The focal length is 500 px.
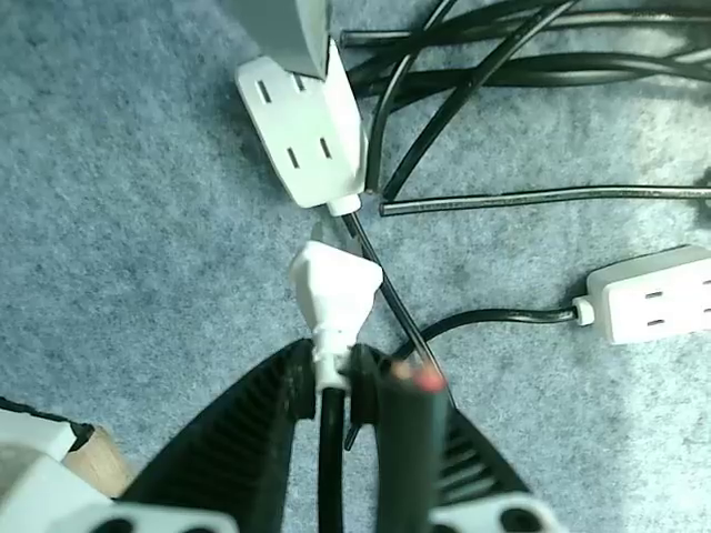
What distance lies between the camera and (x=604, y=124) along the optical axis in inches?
7.37

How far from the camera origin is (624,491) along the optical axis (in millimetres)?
255

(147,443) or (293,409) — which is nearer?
(293,409)

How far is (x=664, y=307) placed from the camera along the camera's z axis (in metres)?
0.20

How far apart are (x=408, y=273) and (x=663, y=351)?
12.5cm

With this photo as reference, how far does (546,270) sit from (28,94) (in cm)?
19.8

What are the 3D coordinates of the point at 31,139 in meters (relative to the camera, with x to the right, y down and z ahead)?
(-0.113, -0.043, 0.169)

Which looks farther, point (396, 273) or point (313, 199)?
point (396, 273)

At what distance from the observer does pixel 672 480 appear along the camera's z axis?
0.26m

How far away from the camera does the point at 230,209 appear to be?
184 mm

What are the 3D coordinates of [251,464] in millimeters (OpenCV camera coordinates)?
(-20, 34, 87)

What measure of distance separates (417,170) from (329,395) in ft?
0.32

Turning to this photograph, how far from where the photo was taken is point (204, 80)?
0.17m

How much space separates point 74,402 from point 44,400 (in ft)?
0.04

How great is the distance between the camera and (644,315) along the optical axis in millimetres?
196

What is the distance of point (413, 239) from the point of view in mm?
195

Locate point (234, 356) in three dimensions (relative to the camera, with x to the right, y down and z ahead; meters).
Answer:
(-0.054, 0.037, 0.205)

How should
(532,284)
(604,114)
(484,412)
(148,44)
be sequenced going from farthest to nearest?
1. (484,412)
2. (532,284)
3. (604,114)
4. (148,44)

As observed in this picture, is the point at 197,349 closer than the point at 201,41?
No

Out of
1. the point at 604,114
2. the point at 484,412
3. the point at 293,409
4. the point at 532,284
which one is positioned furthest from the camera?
the point at 484,412

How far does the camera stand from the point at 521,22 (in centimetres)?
15.8

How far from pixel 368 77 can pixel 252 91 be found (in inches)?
1.53

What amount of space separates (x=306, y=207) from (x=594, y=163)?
112 millimetres
